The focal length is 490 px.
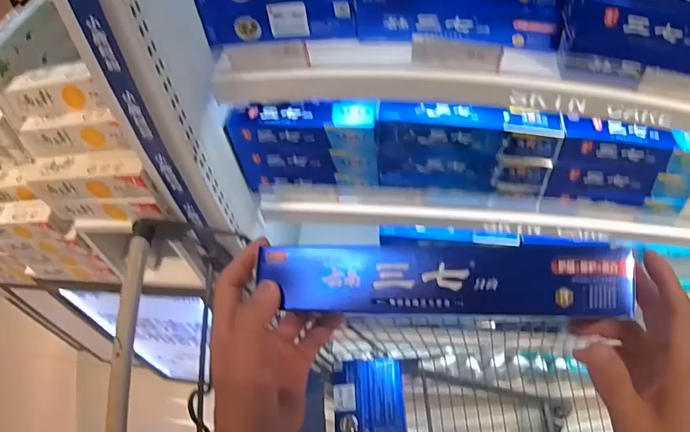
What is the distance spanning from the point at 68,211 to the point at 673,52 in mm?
831

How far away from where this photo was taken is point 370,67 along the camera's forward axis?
0.52m

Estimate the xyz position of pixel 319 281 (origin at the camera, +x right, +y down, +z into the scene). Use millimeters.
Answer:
(-15, 39, 291)

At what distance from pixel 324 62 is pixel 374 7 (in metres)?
0.08

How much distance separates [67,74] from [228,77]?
22.7 cm

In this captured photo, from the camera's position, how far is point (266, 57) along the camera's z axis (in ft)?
1.74

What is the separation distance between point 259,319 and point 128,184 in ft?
1.31

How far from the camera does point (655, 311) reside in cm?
24.6

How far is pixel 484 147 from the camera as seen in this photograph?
0.58 meters

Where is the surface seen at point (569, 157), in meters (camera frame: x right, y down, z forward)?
(0.287, -0.082, 0.579)

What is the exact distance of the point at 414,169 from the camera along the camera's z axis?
0.65m

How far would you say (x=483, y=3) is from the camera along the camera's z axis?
0.48m

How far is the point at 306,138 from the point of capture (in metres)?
0.63

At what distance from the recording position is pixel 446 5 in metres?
0.49

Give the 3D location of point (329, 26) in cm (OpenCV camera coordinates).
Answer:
(-2.2, -22.1, 53.8)

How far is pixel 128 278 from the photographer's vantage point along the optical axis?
1.835 feet
